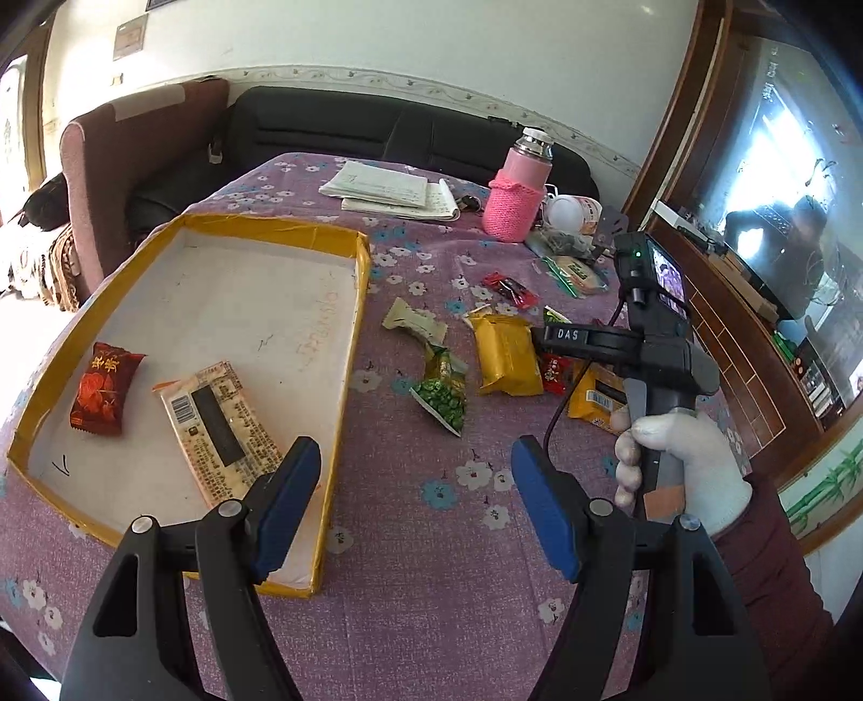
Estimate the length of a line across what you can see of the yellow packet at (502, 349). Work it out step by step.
Real size ~ 7.3 cm
Endpoints: (495, 313), (513, 396)
Apparent size = sqrt((513 - 495)**2 + (396 - 313)**2) = 85 px
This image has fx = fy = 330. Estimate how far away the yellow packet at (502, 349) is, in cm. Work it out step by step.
Depth = focal length * real size / apparent size = 330 * 7.3 / 85 = 28.3 cm
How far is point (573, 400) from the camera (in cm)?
28.1
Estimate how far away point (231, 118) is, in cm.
108.4
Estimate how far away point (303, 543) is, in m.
0.156
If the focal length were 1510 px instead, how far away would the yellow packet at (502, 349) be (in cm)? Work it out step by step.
Depth = focal length * real size / apparent size = 1510 * 7.3 / 85 = 129.7 cm
